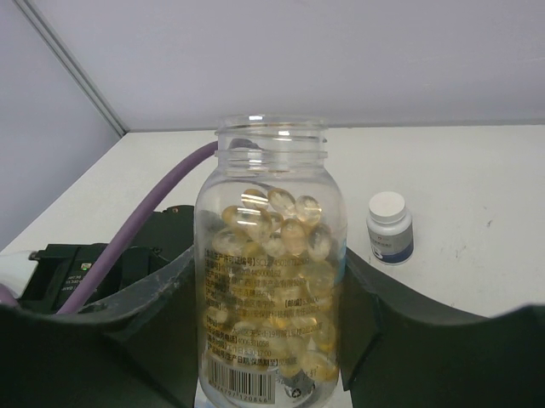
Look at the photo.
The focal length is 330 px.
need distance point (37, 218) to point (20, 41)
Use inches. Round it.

17 in

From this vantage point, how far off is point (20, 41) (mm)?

806 mm

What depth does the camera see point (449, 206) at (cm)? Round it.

44 cm

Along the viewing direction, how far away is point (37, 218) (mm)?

814 mm

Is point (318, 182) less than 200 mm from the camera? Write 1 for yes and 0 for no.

1

